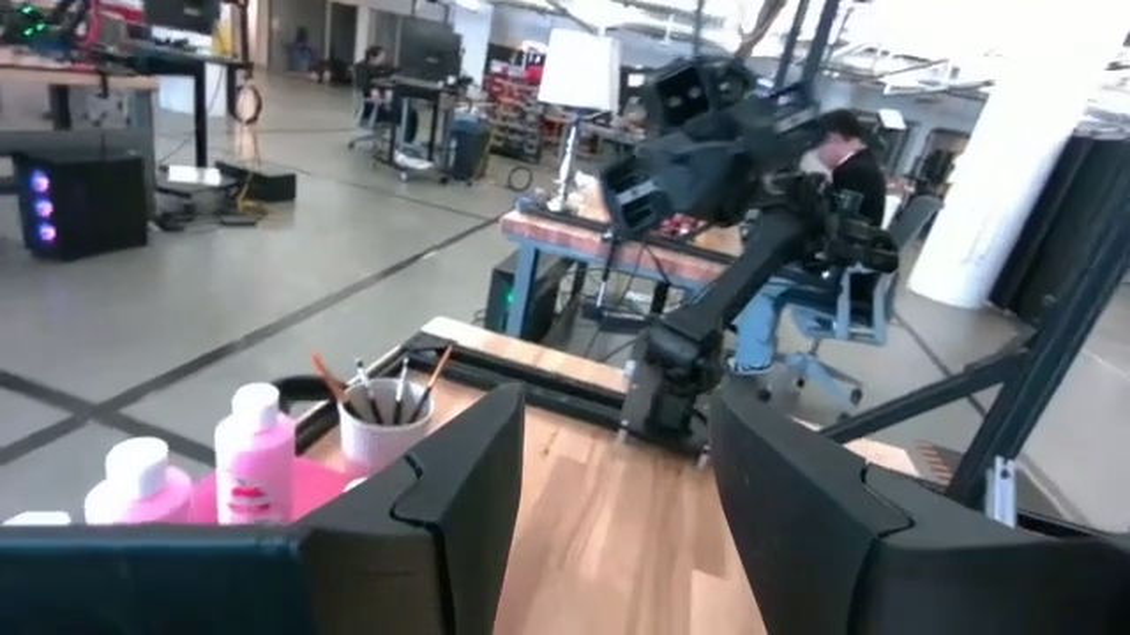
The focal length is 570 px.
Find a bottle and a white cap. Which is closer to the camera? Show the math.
Bottle: at (256, 429), depth ≈ 38.4 cm
White cap: at (138, 455), depth ≈ 31.5 cm
Depths: 31.5 < 38.4
Answer: white cap
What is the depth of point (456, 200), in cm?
545.0
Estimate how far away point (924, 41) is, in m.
4.735
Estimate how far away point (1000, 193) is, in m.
4.829
